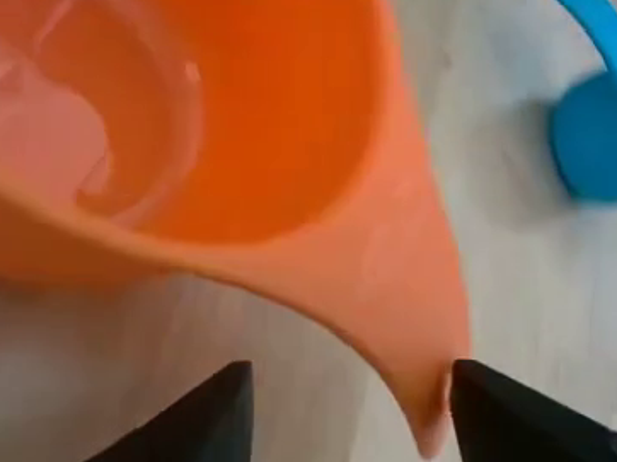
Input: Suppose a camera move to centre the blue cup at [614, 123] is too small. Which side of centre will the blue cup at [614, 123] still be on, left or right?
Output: Right.
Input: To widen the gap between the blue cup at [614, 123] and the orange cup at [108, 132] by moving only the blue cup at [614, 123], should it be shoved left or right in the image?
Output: Right.
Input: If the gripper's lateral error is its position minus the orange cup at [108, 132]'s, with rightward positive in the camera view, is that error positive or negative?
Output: Positive.
